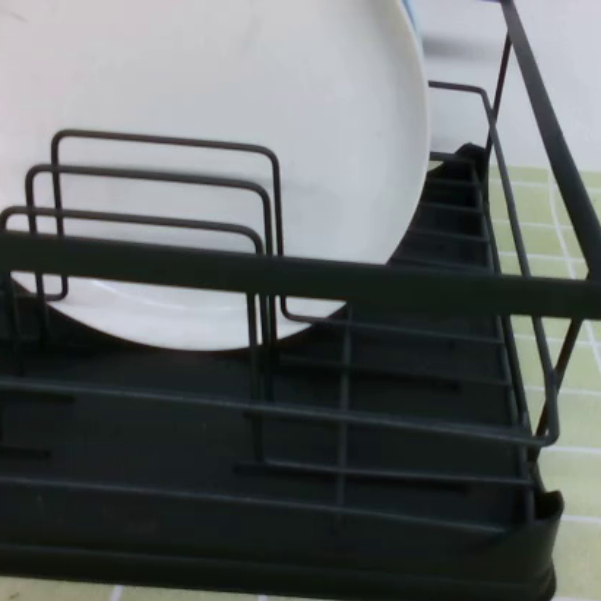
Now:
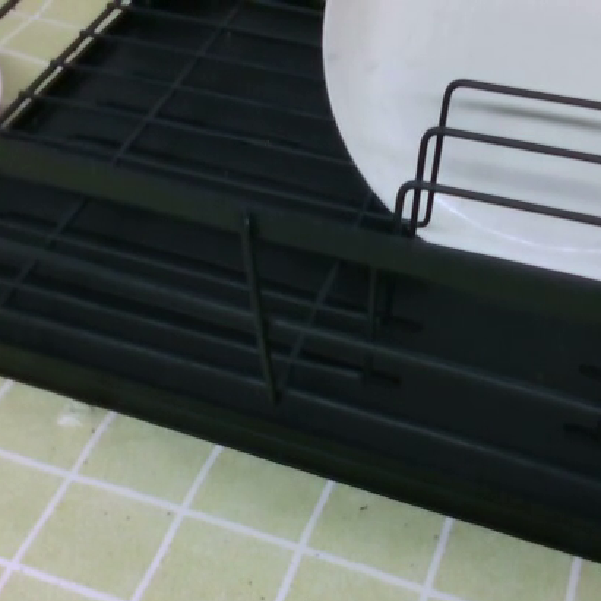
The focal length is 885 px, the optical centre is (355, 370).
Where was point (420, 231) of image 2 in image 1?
[55, 305]
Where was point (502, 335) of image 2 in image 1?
[160, 395]
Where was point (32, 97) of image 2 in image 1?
out of view
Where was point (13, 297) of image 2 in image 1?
out of view
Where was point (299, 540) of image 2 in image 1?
out of view
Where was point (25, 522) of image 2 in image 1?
out of view
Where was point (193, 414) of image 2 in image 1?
out of view
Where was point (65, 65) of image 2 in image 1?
out of view
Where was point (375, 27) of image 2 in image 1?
out of view
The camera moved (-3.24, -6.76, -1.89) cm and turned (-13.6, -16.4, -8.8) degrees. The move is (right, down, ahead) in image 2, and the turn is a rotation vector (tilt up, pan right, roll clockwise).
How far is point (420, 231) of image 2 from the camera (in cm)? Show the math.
Same point in image 1: (55, 305)
Lens distortion: small
Corrected for the turn = (55, 305) rotated by (13.6, 16.4, 8.8) degrees = (341, 68)
Parallax in y = 68 - 231 = -163 px
Pixels from centre = 68 - 370 = -302 px
Depth = (focal length · move down - pixels from centre · move ahead) / parallax = (885 · (-6.76) - (-302) · (-1.89)) / (-163) = (-5982.6 - 570.78) / (-163) = -6553.38 / (-163) = 40.2 cm
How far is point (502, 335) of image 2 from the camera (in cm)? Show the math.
Same point in image 1: (160, 395)
Lens distortion: small
Corrected for the turn = (160, 395) rotated by (13.6, 16.4, 8.8) degrees = (430, 172)
Parallax in y = 172 - 335 = -163 px
Pixels from centre = 172 - 370 = -198 px
Depth = (focal length · move down - pixels from centre · move ahead) / parallax = (885 · (-6.76) - (-198) · (-1.89)) / (-163) = (-5982.6 - 374.22) / (-163) = -6356.82 / (-163) = 39.0 cm
